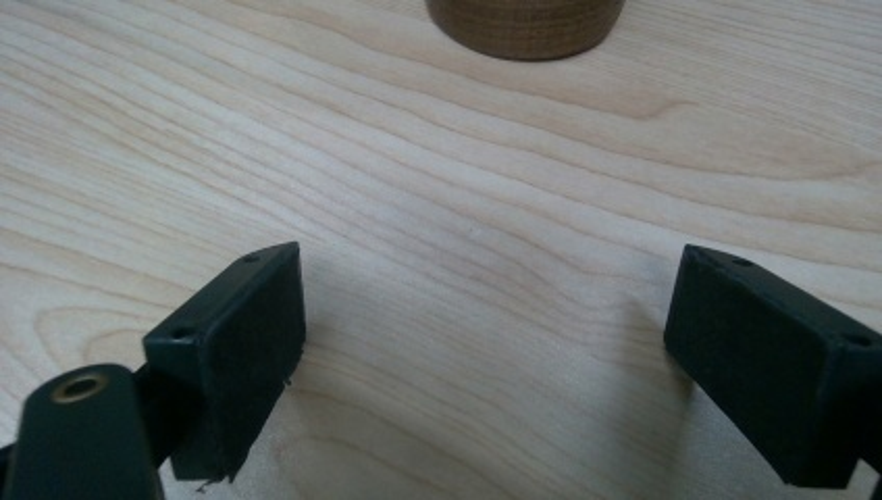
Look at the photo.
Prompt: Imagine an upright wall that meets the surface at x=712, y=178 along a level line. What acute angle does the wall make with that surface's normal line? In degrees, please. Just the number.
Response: 0

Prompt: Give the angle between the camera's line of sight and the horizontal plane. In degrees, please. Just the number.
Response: 63

